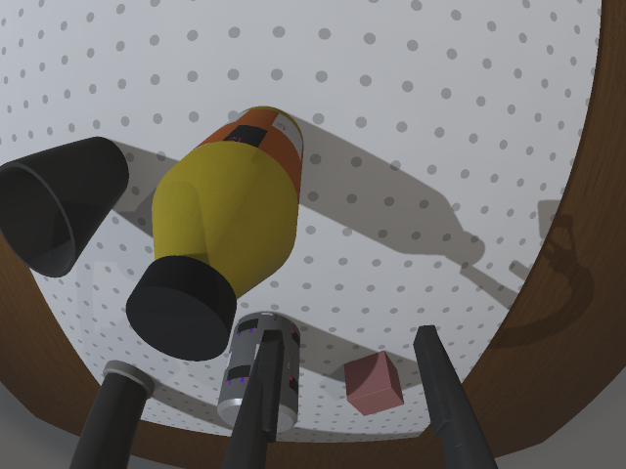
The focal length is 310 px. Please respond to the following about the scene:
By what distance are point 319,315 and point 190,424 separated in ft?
1.362

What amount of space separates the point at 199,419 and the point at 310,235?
0.451 metres

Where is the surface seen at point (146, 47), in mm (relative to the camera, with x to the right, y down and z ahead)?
(-126, -141, 180)

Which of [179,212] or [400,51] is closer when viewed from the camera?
[179,212]

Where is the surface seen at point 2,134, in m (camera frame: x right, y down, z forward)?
(-0.333, -0.108, 0.200)

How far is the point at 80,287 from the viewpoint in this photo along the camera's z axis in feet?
1.005

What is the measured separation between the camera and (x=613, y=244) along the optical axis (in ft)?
4.275

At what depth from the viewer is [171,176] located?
10.4cm

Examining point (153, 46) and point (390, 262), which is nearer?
point (153, 46)

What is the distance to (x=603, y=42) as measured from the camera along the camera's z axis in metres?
0.741

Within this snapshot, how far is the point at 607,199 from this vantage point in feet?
3.758

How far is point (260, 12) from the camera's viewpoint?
0.569 feet

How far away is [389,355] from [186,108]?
34.7 cm

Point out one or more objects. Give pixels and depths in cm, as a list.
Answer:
- cup [77, 192]: 15.7 cm
- bottle [219, 232]: 9.0 cm
- can [245, 361]: 25.9 cm
- block [373, 384]: 32.2 cm

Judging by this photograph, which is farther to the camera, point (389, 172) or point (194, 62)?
point (389, 172)

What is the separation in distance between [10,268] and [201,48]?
7.700ft

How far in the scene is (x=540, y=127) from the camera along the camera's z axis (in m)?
0.210

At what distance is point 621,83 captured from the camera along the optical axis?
81.9 cm
